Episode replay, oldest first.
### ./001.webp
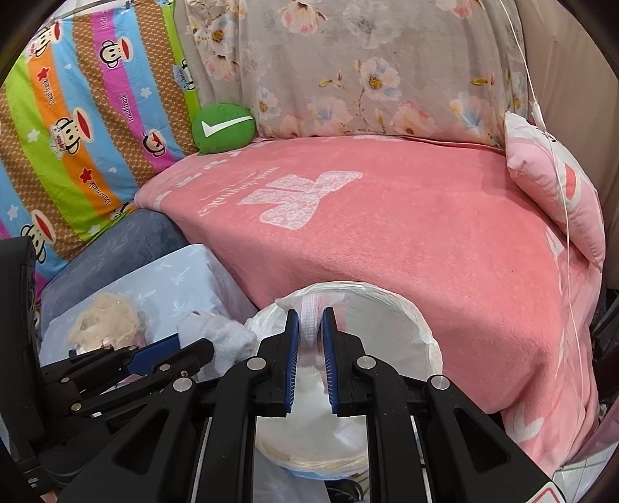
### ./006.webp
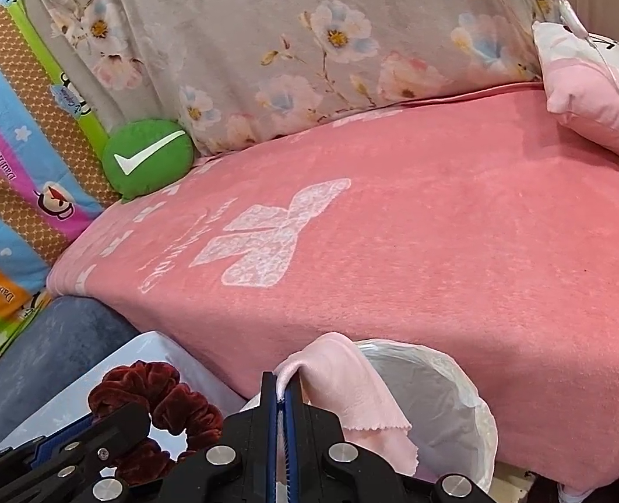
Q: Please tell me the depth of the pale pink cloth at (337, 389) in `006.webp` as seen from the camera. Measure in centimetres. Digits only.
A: 12.8
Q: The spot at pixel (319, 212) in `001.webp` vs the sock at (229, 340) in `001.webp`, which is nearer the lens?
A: sock at (229, 340) in `001.webp`
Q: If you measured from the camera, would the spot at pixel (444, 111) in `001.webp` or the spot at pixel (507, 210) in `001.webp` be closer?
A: spot at pixel (507, 210) in `001.webp`
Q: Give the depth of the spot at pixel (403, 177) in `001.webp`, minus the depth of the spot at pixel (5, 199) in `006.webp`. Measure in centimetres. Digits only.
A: -33.6
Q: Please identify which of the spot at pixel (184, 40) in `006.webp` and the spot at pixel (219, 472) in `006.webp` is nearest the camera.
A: spot at pixel (219, 472) in `006.webp`
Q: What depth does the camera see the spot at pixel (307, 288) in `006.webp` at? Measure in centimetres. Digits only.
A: 42.6
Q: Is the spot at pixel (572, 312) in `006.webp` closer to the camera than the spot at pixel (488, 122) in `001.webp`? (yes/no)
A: yes
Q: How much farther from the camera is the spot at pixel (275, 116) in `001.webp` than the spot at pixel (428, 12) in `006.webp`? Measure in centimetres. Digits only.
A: 35.9
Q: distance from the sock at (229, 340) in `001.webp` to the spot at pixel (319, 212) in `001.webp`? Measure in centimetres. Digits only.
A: 34.5
